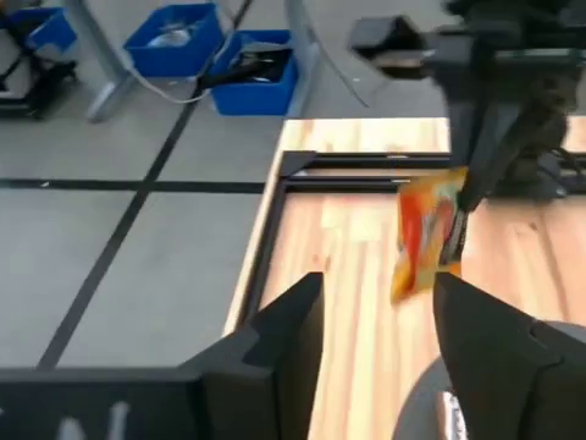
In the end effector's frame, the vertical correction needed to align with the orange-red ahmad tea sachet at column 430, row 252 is 2.5 cm down.
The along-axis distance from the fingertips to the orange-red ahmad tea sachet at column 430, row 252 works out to 8.2 cm.
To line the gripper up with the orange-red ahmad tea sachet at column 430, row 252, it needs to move 3.2 cm right.
